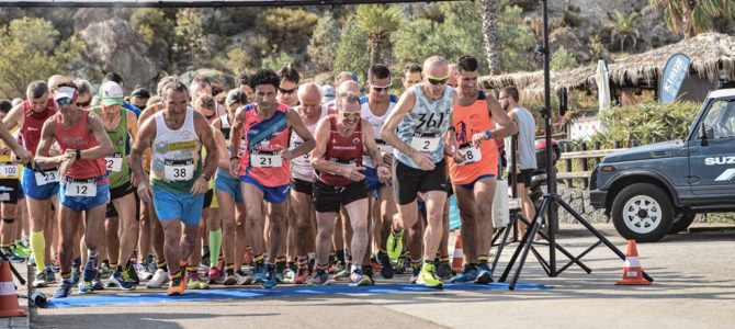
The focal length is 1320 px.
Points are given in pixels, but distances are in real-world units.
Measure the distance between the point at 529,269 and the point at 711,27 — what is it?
32789 millimetres

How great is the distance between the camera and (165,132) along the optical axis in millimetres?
11500

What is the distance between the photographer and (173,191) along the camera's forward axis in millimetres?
11562

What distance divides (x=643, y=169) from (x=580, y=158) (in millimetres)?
5503

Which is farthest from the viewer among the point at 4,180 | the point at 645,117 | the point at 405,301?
the point at 645,117

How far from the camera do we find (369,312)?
33.0ft

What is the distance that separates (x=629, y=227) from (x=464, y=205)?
21.0 ft

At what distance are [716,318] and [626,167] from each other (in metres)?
9.55

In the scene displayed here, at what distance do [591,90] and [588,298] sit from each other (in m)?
28.1

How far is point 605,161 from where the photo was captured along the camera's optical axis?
1902 cm

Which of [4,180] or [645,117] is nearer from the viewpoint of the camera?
[4,180]

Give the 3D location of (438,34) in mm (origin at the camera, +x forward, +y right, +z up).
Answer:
(77938, 4192, 7701)

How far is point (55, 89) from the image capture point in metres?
12.9

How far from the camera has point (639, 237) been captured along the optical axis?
18.3m

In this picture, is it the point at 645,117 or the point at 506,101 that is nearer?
the point at 506,101

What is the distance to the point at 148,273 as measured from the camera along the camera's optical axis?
45.3 ft

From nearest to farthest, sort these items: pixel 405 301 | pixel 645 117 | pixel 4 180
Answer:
pixel 405 301 < pixel 4 180 < pixel 645 117

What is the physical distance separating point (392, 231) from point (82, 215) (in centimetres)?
363

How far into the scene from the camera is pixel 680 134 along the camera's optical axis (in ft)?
82.1

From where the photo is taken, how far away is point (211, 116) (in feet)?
45.3

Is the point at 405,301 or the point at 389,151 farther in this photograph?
the point at 389,151

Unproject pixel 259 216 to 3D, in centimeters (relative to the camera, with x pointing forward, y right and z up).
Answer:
(1251, -103, -50)

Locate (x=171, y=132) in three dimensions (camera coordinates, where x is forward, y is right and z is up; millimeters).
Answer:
(11500, -1712, 283)
